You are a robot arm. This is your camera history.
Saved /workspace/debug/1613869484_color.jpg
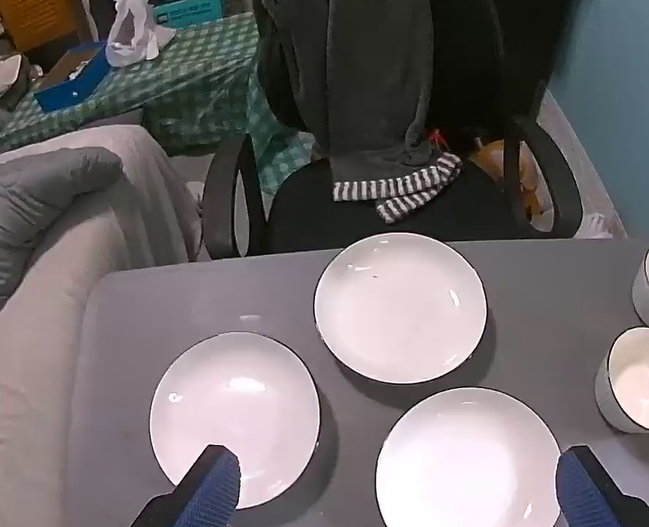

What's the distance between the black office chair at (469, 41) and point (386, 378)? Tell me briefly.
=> Just about 55.2 cm.
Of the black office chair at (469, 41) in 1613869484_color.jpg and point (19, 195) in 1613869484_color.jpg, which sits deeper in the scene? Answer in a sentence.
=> Point (19, 195) in 1613869484_color.jpg is further.
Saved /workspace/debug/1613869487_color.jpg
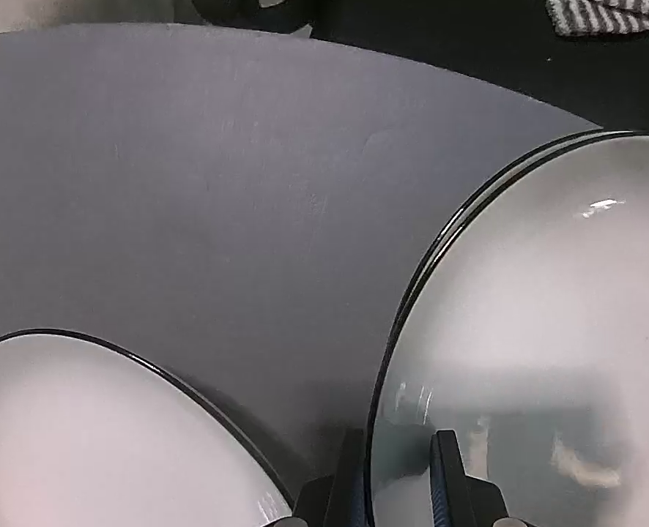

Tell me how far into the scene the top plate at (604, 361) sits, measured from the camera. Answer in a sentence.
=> It's roughly 11.9 cm from the lens.
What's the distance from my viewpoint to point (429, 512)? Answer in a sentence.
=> It's about 11.3 cm away.
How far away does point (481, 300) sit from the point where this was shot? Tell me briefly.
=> Somewhere near 11.7 cm.
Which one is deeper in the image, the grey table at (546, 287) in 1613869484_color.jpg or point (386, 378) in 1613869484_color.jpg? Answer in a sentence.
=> The grey table at (546, 287) in 1613869484_color.jpg is more distant.
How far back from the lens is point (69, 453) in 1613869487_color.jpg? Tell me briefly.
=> Somewhere near 14.4 cm.
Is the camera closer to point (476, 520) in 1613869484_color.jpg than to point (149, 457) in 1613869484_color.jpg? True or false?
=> true
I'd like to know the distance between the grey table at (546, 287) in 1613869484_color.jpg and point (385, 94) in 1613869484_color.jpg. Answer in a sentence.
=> I'd say 42.1 cm.
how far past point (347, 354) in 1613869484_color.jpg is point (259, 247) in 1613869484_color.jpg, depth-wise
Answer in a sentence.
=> It's 35.9 cm farther away.
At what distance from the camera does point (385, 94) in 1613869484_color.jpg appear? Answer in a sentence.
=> It's roughly 70.6 cm from the lens.
